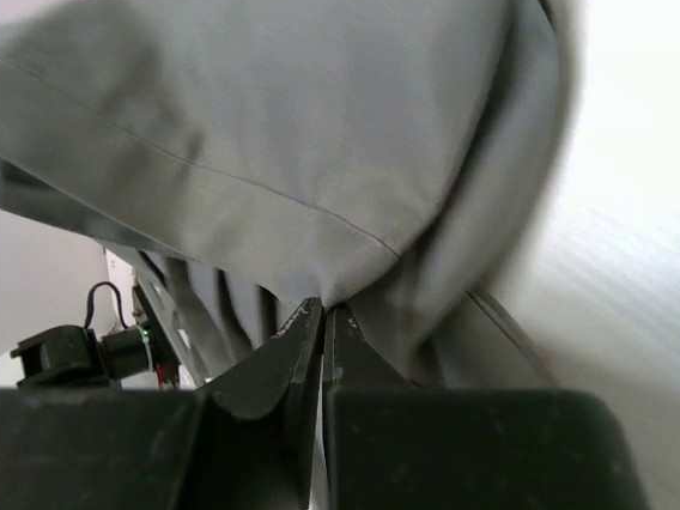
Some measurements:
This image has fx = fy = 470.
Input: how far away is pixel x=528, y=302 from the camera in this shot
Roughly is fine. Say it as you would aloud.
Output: One hundred fifty-six millimetres.
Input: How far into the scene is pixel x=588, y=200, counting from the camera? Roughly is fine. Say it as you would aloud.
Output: One hundred thirty-four millimetres.
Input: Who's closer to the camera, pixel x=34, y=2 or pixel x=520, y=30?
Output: Pixel x=520, y=30.
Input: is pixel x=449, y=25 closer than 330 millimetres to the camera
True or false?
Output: True.
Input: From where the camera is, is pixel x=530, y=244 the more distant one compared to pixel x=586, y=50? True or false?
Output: True.
